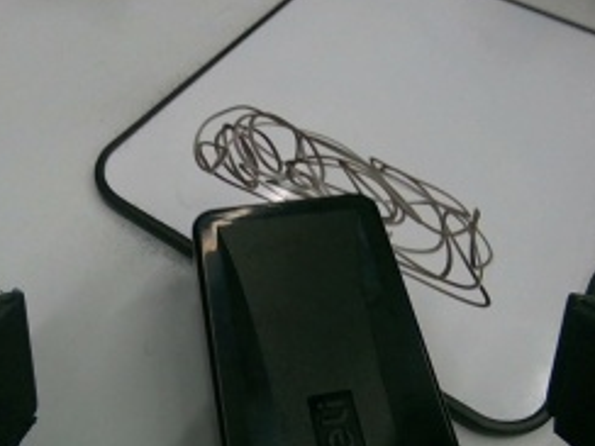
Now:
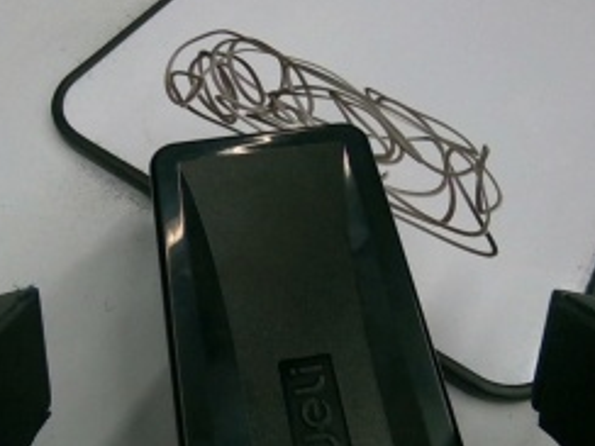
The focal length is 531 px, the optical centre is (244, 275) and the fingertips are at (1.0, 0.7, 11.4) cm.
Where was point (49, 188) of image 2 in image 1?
[92, 243]
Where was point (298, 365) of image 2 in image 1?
[324, 400]
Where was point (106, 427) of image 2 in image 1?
out of view
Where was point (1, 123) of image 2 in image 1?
[48, 185]
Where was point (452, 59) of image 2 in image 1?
[445, 133]
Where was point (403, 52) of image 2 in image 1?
[402, 126]
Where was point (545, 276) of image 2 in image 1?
[533, 324]
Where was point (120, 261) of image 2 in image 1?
[157, 310]
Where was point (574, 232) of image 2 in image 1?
[557, 286]
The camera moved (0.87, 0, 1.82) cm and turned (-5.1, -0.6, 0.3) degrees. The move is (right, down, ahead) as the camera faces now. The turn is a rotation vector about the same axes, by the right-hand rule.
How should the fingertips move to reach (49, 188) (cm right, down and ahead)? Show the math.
Same point in image 1: (92, 243)
Lens distortion: small
Without the rotation = (92, 243) rotated by (5.1, 0.6, -0.3) degrees = (96, 196)
Parallax in x = 96 - 49 = 47 px
Pixels from centre = 96 - 244 = -148 px
Depth = (focal length * move right - pixels from centre * move ahead) / parallax = (531 * 0.87 - (-148) * 1.82) / 47 = (461.97 - (-269.36)) / 47 = 731.33 / 47 = 15.6 cm
Right of the camera = (x - centre x) * depth / focal length = (49 - 244) * 15.6 / 531 = -5.7 cm
Down from the camera = (y - centre y) * depth / focal length = (188 - 275) * 15.6 / 531 = -2.6 cm
From the fingertips = (right, down, depth) - fingertips = (-5.7, -2.6, 15.6) - (1.0, 0.7, 11.4) = (-6.7, -3.3, 4.2) cm
Would closing now pinch that exact spot? no
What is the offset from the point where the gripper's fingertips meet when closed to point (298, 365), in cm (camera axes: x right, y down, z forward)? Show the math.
Same point in image 1: (324, 400)
Lens distortion: small
Without the rotation = (324, 400) rotated by (5.1, 0.6, -0.3) degrees = (329, 351)
Parallax in x = 329 - 298 = 31 px
Pixels from centre = 329 - 244 = 85 px
Depth = (focal length * move right - pixels from centre * move ahead) / parallax = (531 * 0.87 - 85 * 1.82) / 31 = (461.97 - 154.7) / 31 = 307.27 / 31 = 9.9 cm
Right of the camera = (x - centre x) * depth / focal length = (298 - 244) * 9.9 / 531 = 1.0 cm
Down from the camera = (y - centre y) * depth / focal length = (365 - 275) * 9.9 / 531 = 1.7 cm
From the fingertips = (right, down, depth) - fingertips = (1.0, 1.7, 9.9) - (1.0, 0.7, 11.4) = (0.0, 1.0, -1.5) cm
Would closing now pinch that exact spot? yes
